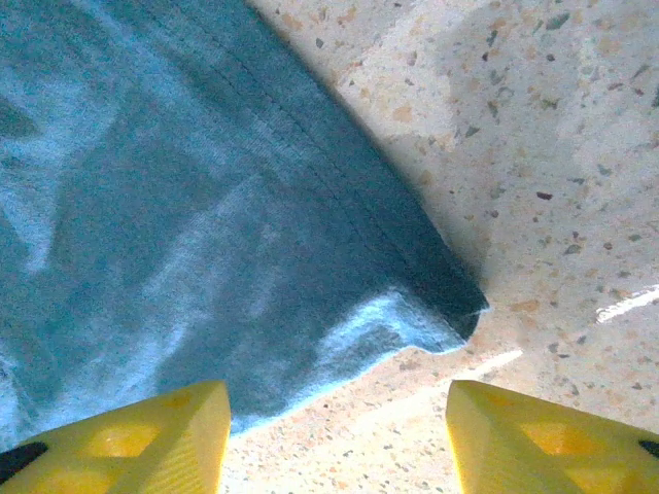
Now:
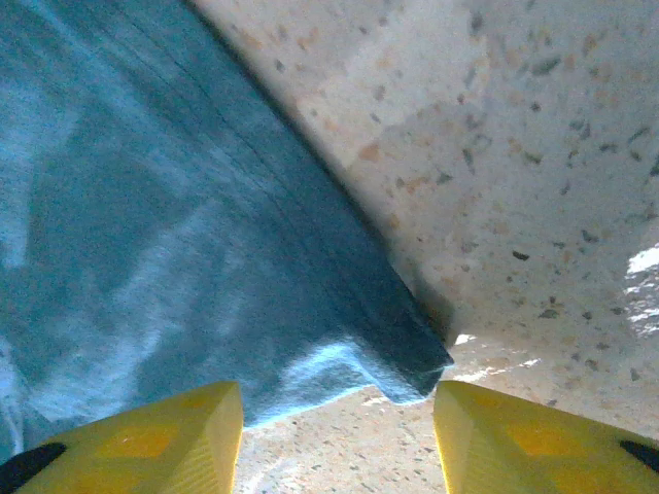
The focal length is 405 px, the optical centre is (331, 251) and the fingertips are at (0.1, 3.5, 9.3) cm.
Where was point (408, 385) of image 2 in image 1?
[450, 329]
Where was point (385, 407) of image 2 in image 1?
[420, 372]
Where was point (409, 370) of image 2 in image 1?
[451, 313]
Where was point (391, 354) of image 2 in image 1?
[433, 298]
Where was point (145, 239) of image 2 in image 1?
[179, 224]
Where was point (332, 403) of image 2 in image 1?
[365, 376]
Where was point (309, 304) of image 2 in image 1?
[348, 264]
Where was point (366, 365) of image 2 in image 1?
[407, 317]
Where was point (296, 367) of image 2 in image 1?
[332, 337]
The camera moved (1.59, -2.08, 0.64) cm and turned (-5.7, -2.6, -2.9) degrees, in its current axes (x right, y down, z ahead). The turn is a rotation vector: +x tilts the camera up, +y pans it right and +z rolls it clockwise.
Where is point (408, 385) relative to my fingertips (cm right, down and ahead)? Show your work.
Match in image 1: (450, 329)
Lens distortion: small
Corrected for the turn = (450, 329) rotated by (5.7, 2.6, 2.9) degrees = (465, 295)
Shift in y = 295 - 385 = -90 px
Pixels from centre = 295 - 251 = 44 px
Depth = (focal length * move down - pixels from centre * move ahead) / shift = (405 * (-2.08) - 44 * 0.64) / (-90) = (-842.4 - 28.16) / (-90) = -870.56 / (-90) = 9.7 cm
Right of the camera = (x - centre x) * depth / focal length = (408 - 331) * 9.7 / 405 = 1.8 cm
Down from the camera = (y - centre y) * depth / focal length = (385 - 251) * 9.7 / 405 = 3.2 cm
Offset = (right, down, depth) - fingertips = (1.8, 3.2, 9.7) - (0.1, 3.5, 9.3) = (1.7, -0.3, 0.4) cm
Between the fingers? yes
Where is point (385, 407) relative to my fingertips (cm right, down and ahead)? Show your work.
Match in image 1: (420, 372)
Lens distortion: small
Corrected for the turn = (420, 372) rotated by (5.7, 2.6, 2.9) degrees = (432, 335)
Shift in y = 335 - 407 = -72 px
Pixels from centre = 335 - 251 = 84 px
Depth = (focal length * move down - pixels from centre * move ahead) / shift = (405 * (-2.08) - 84 * 0.64) / (-72) = (-842.4 - 53.76) / (-72) = -896.16 / (-72) = 12.4 cm
Right of the camera = (x - centre x) * depth / focal length = (385 - 331) * 12.4 / 405 = 1.7 cm
Down from the camera = (y - centre y) * depth / focal length = (407 - 251) * 12.4 / 405 = 4.8 cm
Offset = (right, down, depth) - fingertips = (1.7, 4.8, 12.4) - (0.1, 3.5, 9.3) = (1.6, 1.3, 3.1) cm
Between the fingers? no
